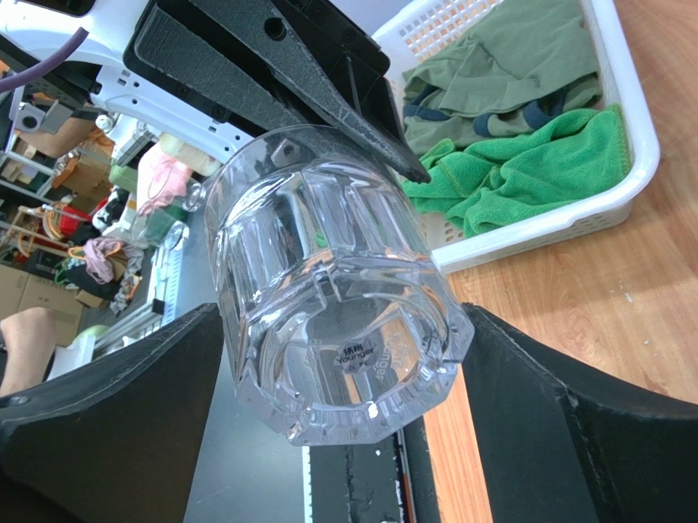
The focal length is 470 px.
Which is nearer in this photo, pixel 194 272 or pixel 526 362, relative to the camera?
pixel 526 362

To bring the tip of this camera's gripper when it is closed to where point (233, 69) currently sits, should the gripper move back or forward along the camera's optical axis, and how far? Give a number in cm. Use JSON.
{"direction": "forward", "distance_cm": 3.3}

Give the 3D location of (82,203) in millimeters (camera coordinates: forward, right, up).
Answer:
(4011, -2320, 503)

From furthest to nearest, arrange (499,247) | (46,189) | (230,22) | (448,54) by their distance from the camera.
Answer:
(46,189) → (448,54) → (499,247) → (230,22)

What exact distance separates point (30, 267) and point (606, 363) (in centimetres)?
459.9

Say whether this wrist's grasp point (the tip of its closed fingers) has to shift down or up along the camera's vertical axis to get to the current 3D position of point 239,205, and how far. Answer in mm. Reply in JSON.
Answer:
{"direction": "up", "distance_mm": 35}

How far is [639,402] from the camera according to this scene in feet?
0.238

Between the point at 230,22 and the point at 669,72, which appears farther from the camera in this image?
the point at 669,72

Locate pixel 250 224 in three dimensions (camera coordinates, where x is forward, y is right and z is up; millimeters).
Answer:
(148, -31, 12)

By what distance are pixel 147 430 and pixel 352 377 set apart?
0.192 feet

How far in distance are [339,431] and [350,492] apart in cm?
40.4

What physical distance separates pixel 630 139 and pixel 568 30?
162 mm

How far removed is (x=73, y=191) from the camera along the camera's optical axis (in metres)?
4.005

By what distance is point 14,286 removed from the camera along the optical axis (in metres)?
3.563

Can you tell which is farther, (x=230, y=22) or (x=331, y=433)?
(x=230, y=22)

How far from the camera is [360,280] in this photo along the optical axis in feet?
0.407

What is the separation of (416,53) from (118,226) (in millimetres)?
2899

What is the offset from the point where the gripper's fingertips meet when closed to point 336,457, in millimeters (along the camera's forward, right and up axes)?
(368, -11, -200)

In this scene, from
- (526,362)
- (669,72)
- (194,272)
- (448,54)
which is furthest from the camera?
(194,272)

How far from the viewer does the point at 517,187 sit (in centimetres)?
41.1

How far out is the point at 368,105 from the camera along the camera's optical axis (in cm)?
21.6

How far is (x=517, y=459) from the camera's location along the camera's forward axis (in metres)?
0.098

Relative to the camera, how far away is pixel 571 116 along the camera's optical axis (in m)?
0.426

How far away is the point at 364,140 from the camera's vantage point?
0.175 m

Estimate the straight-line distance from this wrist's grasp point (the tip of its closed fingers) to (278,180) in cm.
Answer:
4.8

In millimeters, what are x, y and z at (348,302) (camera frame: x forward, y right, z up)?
(126, 0, -11)

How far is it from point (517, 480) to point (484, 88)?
1.552ft
